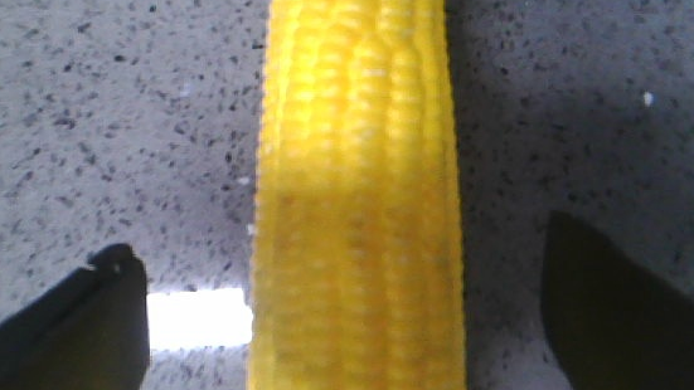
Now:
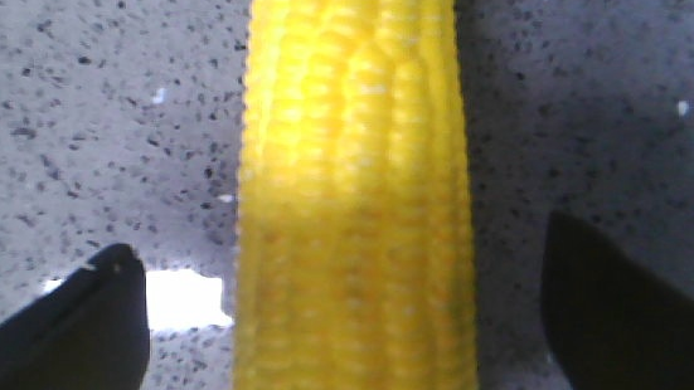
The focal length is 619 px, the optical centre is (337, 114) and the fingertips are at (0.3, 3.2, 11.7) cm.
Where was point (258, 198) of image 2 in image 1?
[276, 168]
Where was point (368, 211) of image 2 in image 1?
[370, 177]
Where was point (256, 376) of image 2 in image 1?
[274, 322]
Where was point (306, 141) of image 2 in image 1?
[317, 117]
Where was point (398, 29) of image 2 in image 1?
[396, 23]
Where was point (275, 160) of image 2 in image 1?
[290, 135]
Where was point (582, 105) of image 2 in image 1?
[559, 96]
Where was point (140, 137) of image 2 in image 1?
[168, 126]
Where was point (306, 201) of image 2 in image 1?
[317, 169]
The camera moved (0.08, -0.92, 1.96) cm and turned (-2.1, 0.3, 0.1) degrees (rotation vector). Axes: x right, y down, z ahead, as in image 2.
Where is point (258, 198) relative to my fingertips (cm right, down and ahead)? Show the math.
Match in image 1: (276, 168)
Lens distortion: small
Corrected for the turn = (276, 168) rotated by (2.1, -0.3, -0.1) degrees = (273, 145)
Disparity in y = 145 − 198 = -53 px
Pixels from centre = 145 − 114 = 31 px
Depth = (focal length × move down − pixels from centre × move ahead) / disparity = (619 × (-0.92) − 31 × 1.96) / (-53) = (-569.48 − 60.76) / (-53) = -630.24 / (-53) = 11.9 cm
Right of the camera = (x − centre x) × depth / focal length = (258 − 337) × 11.9 / 619 = -1.5 cm
Down from the camera = (y − centre y) × depth / focal length = (198 − 114) × 11.9 / 619 = 1.6 cm
Offset = (right, down, depth) − fingertips = (-1.5, 1.6, 11.9) − (0.3, 3.2, 11.7) = (-1.8, -1.6, 0.2) cm
Is that point where the fingertips would close? maybe
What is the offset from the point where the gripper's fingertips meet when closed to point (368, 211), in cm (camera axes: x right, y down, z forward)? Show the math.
Match in image 1: (370, 177)
Lens distortion: small
Corrected for the turn = (370, 177) rotated by (2.1, -0.3, -0.1) degrees = (367, 154)
Disparity in y = 154 − 211 = -57 px
Pixels from centre = 154 − 114 = 40 px
Depth = (focal length × move down − pixels from centre × move ahead) / disparity = (619 × (-0.92) − 40 × 1.96) / (-57) = (-569.48 − 78.4) / (-57) = -647.88 / (-57) = 11.4 cm
Right of the camera = (x − centre x) × depth / focal length = (368 − 337) × 11.4 / 619 = 0.6 cm
Down from the camera = (y − centre y) × depth / focal length = (211 − 114) × 11.4 / 619 = 1.8 cm
Offset = (right, down, depth) − fingertips = (0.6, 1.8, 11.4) − (0.3, 3.2, 11.7) = (0.3, -1.4, -0.3) cm
Is that point where the fingertips would close? maybe
